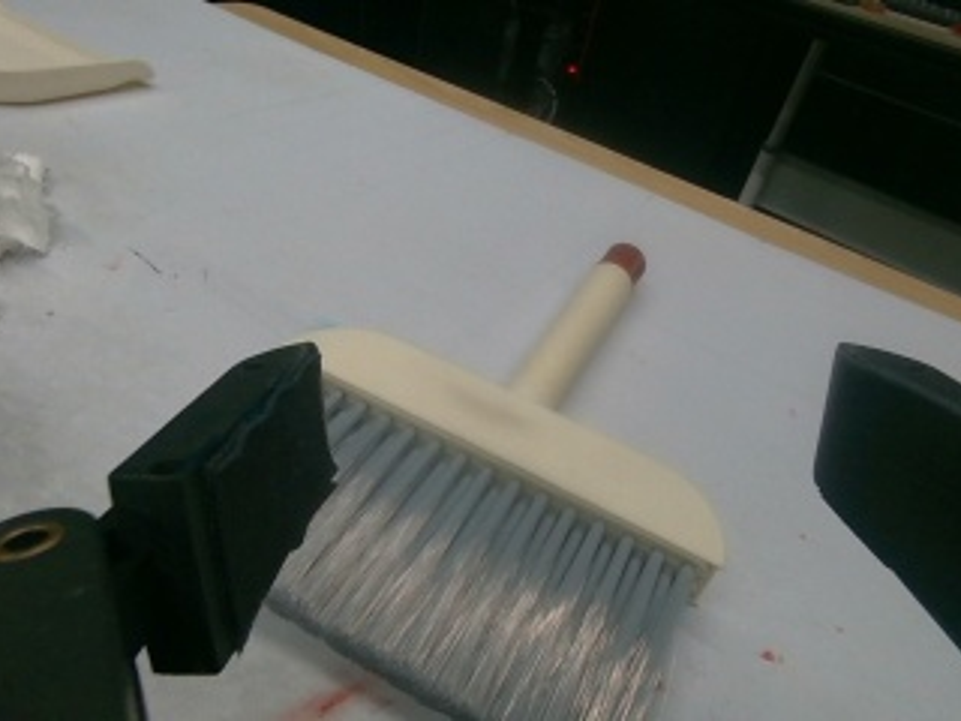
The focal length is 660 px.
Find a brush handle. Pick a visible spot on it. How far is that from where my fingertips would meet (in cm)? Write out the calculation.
Where the fingertips would meet: at (573, 398), depth ≈ 11.2 cm
Brush handle: at (563, 349), depth ≈ 27.8 cm
Ahead = object depth − fingertip depth = 27.8 − 11.2 = 16.6 cm
Right of the fingertips ≈ 0.9 cm
Down from the fingertips ≈ -1.1 cm
Straight-line distance = √(ahead² + right² + down²) = √(16.6² + 0.9² + (-1.1)²) = 16.7 cm
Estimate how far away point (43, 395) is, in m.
0.215
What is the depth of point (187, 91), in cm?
42.9
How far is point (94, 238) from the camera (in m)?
0.286
